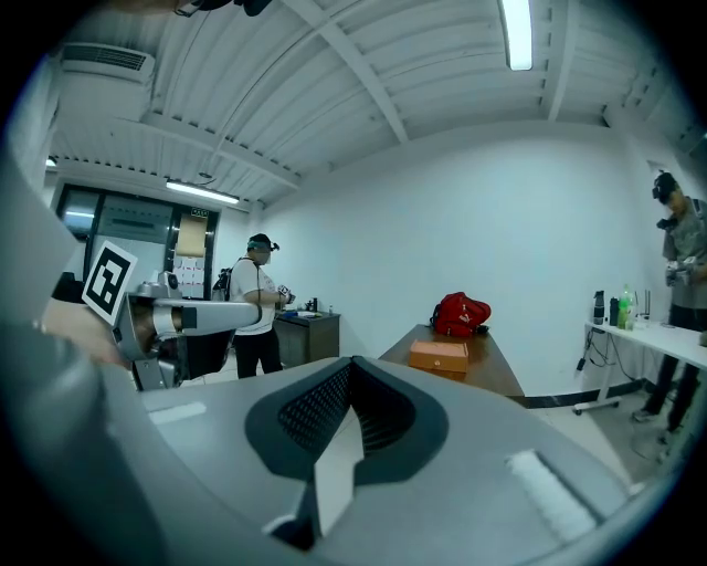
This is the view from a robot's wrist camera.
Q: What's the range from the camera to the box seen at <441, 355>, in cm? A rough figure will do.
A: 60 cm
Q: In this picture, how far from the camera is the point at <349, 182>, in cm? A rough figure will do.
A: 191 cm
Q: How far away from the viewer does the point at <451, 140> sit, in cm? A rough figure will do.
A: 125 cm
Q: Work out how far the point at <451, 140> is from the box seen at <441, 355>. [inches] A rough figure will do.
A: 76 in
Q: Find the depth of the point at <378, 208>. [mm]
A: 1687 mm
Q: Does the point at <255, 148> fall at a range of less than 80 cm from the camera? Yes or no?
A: No
